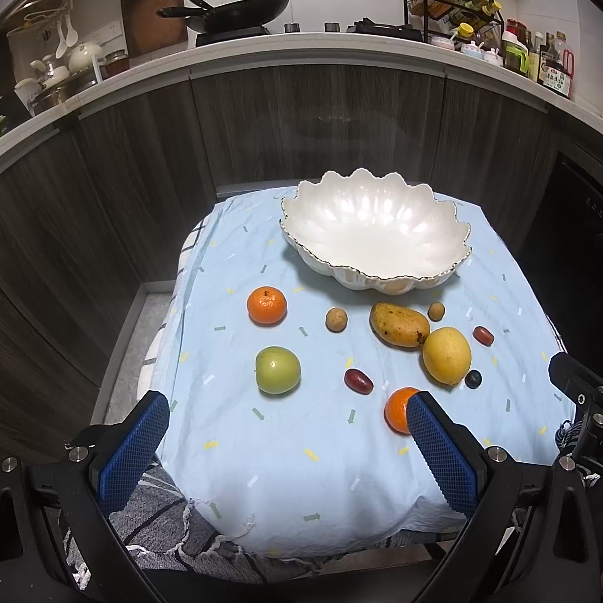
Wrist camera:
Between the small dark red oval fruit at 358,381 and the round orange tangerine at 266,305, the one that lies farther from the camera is the round orange tangerine.
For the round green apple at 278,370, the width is 4.4 cm.
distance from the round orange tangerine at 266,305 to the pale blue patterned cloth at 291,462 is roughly 17.3 cm
